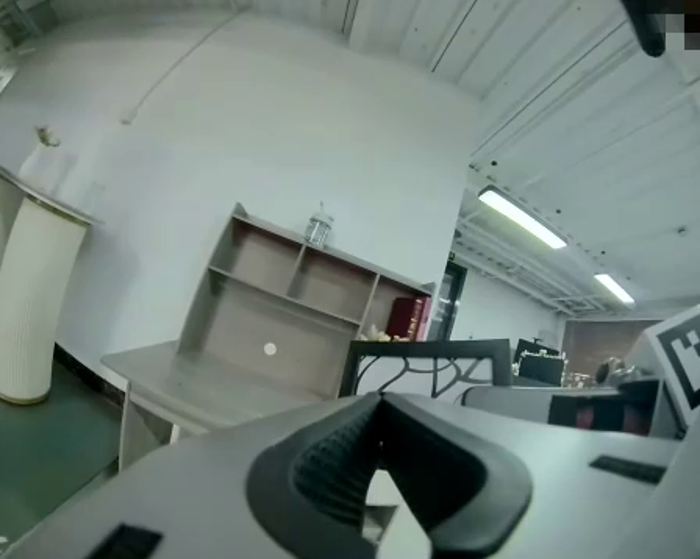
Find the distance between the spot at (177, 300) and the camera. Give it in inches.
I'd estimate 35.4 in.
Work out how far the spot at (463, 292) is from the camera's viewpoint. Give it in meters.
The spot at (463, 292) sits about 3.724 m away.
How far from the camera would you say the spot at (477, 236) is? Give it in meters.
It's roughly 2.892 m from the lens.
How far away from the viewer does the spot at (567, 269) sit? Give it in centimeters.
I'd estimate 273.6 cm.
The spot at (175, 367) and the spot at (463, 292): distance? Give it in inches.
Roughly 155.8 in in a straight line.
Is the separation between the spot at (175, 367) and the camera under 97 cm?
yes
